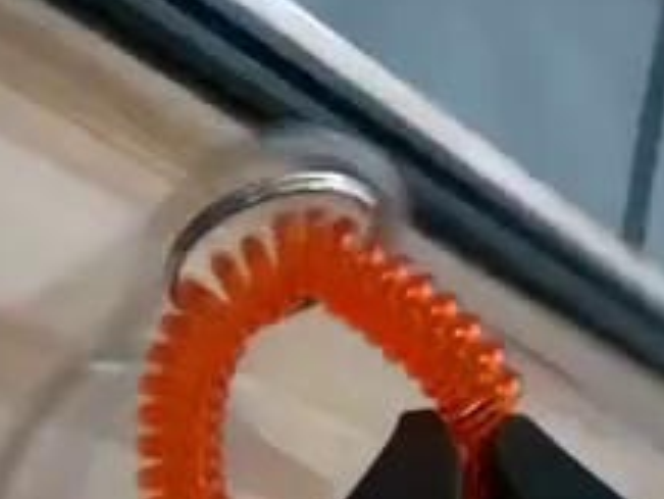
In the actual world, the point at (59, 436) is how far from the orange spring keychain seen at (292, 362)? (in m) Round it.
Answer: Roughly 0.07 m.
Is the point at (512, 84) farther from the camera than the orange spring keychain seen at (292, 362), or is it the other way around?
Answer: The point at (512, 84).
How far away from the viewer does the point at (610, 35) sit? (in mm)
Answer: Roughly 1810 mm.
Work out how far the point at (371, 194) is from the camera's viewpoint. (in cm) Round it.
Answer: Roughly 31 cm.
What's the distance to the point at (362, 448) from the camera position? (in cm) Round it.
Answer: Roughly 30 cm.
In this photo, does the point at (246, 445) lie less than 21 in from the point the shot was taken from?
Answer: Yes.
